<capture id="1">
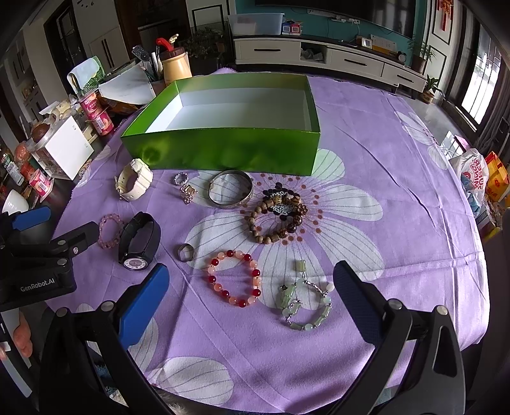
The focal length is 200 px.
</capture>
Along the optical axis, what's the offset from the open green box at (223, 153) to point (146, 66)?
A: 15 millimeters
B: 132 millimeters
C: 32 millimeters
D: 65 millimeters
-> B
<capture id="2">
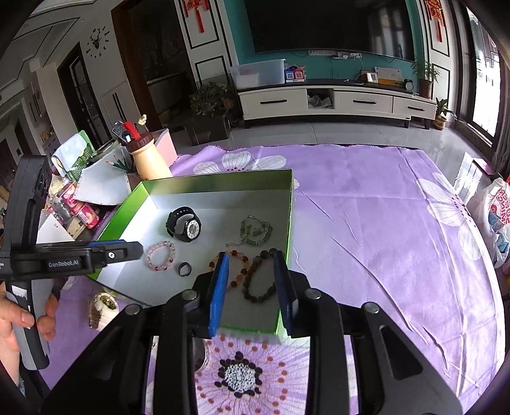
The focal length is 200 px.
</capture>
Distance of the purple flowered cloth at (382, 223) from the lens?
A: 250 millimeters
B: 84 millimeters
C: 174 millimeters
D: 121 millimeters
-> A
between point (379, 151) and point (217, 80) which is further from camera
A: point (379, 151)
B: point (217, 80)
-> B
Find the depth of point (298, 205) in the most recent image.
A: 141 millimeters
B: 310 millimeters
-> B
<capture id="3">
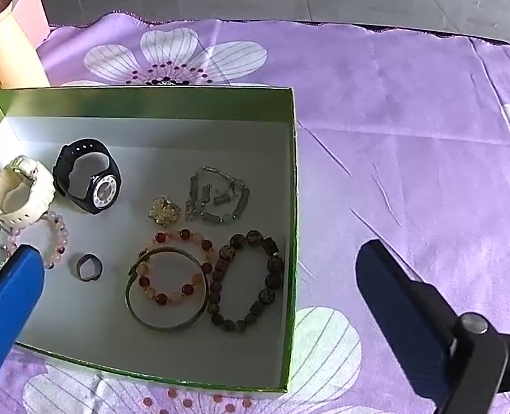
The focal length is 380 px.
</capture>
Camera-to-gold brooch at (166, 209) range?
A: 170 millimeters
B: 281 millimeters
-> B
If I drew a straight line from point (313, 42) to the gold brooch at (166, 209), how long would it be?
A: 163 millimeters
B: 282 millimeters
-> B
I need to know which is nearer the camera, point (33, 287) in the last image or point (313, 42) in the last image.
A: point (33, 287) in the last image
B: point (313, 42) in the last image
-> A
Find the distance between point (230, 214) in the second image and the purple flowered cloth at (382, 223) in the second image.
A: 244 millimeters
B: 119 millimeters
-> A
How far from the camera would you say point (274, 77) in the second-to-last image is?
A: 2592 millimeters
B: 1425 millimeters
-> B
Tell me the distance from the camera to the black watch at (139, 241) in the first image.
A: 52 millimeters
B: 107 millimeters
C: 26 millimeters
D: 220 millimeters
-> D
